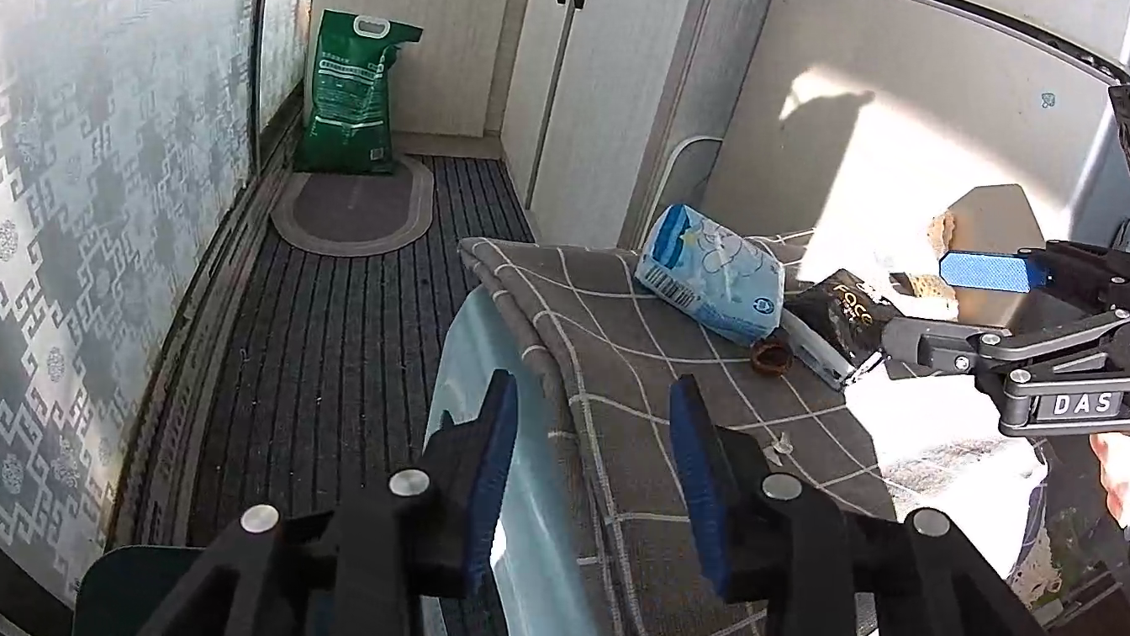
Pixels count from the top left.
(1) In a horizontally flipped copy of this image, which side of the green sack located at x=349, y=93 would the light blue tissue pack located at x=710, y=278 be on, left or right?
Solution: left
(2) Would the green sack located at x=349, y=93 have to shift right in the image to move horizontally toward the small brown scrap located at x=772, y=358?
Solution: yes
